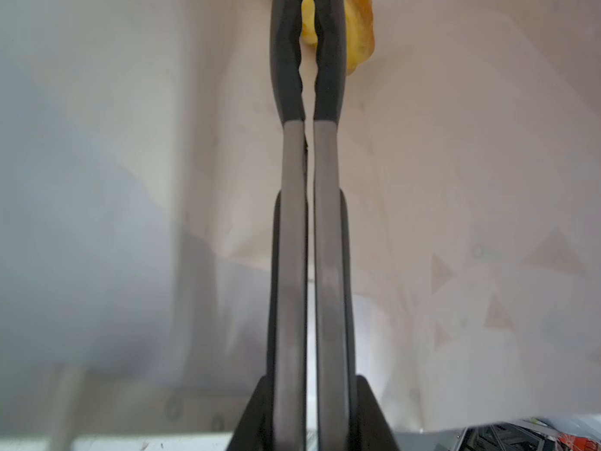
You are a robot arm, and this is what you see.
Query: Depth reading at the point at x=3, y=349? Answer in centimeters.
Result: 14.2
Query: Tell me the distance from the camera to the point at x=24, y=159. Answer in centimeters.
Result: 13.8
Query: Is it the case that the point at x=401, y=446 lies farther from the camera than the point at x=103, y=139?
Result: yes
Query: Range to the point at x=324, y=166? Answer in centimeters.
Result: 9.1
